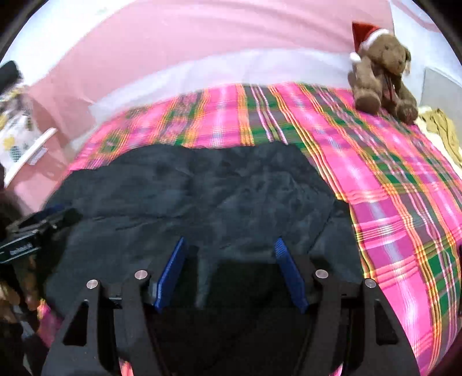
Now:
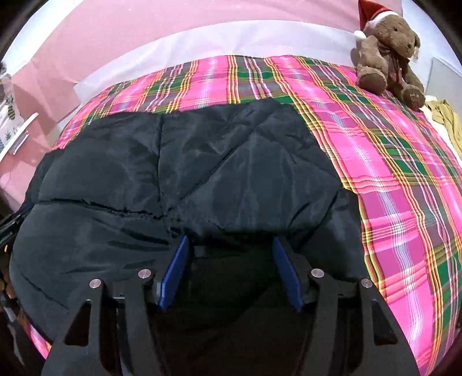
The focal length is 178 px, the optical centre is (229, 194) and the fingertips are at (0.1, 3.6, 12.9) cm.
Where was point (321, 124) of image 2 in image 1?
[319, 149]
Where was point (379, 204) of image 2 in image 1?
[369, 211]
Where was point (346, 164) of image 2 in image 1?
[340, 181]
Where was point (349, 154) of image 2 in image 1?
[343, 173]
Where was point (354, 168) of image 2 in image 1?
[347, 184]
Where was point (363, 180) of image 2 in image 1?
[354, 193]
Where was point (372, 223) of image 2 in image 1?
[362, 226]
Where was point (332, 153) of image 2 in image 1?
[328, 173]
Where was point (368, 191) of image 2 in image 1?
[358, 202]
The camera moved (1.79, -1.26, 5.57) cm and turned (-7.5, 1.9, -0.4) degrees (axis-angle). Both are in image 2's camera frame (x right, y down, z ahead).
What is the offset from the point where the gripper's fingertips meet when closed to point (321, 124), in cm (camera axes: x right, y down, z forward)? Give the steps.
Match in image 1: (319, 149)
Lens distortion: too large to triangulate
Depth by eye ≈ 26.7 cm
Right of the camera ≈ 16.2 cm
Down from the camera ≈ -12.3 cm
From the fingertips = (right, down, depth) − fingertips = (16.2, -12.3, 26.7) − (0.1, 3.6, 12.9) = (16.1, -15.9, 13.8) cm
Is that point where the fingertips would close? no
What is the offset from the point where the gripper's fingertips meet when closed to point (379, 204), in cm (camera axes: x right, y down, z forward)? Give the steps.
Match in image 1: (369, 211)
Lens distortion: too large to triangulate
Depth by eye ≈ 16.7 cm
Right of the camera ≈ 19.3 cm
Down from the camera ≈ 1.3 cm
From the fingertips = (right, down, depth) − fingertips = (19.3, 1.3, 16.7) − (0.1, 3.6, 12.9) = (19.2, -2.3, 3.8) cm
Is that point where the fingertips would close? no
